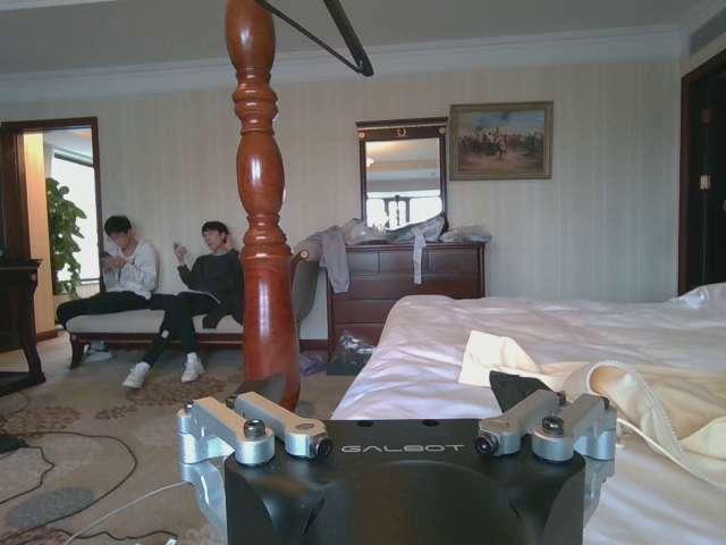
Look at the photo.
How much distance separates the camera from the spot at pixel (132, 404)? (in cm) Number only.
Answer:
247.3
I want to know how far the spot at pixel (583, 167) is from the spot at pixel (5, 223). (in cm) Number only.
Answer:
509.9
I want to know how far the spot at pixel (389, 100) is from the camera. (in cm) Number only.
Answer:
369.5
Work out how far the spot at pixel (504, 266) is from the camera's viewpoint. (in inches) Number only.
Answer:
144.0
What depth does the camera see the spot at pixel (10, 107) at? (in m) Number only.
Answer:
4.099
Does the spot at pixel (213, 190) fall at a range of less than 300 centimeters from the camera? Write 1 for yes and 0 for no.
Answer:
0
